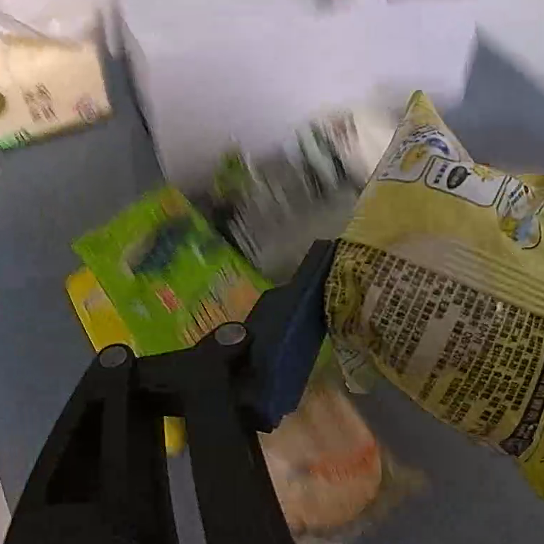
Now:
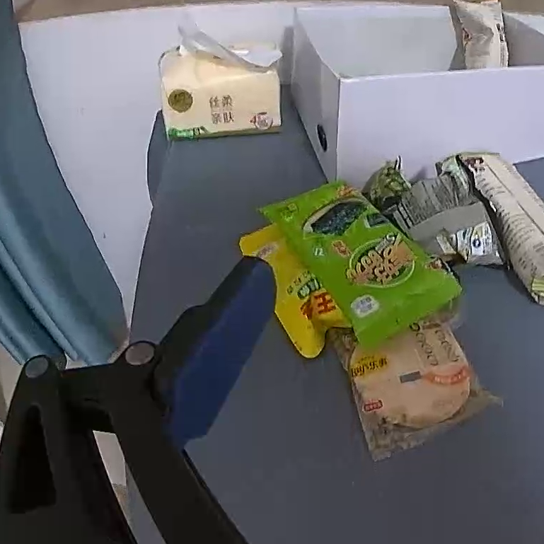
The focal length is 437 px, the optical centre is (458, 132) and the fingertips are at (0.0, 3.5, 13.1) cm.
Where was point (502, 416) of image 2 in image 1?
[428, 506]
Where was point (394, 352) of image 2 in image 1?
[268, 438]
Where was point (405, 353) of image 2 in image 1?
[286, 440]
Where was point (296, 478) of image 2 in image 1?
out of view
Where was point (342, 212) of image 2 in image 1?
[165, 238]
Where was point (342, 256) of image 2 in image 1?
[168, 308]
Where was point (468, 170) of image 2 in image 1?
[331, 145]
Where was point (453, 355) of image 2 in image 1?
[349, 430]
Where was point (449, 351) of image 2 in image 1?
[342, 426]
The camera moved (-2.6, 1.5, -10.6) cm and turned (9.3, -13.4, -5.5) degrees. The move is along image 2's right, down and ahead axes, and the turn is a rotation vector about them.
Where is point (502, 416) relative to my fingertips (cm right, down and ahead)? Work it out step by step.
Same point in image 1: (428, 506)
Lens distortion: too large to triangulate
Depth by eye ≈ 23.5 cm
Right of the camera ≈ 2.8 cm
Down from the camera ≈ 18.1 cm
Offset = (right, down, depth) − fingertips = (2.8, 18.1, 23.5) − (0.0, 3.5, 13.1) = (2.8, 14.6, 10.4) cm
If I closed now, would that point be between the fingertips? no
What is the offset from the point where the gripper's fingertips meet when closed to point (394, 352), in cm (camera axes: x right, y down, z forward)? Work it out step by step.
Same point in image 1: (268, 438)
Lens distortion: too large to triangulate
Depth by eye ≈ 24.4 cm
Right of the camera ≈ -4.0 cm
Down from the camera ≈ 13.7 cm
Offset = (right, down, depth) − fingertips = (-4.0, 13.7, 24.4) − (0.0, 3.5, 13.1) = (-4.0, 10.2, 11.3) cm
If I closed now, would that point be between the fingertips? no
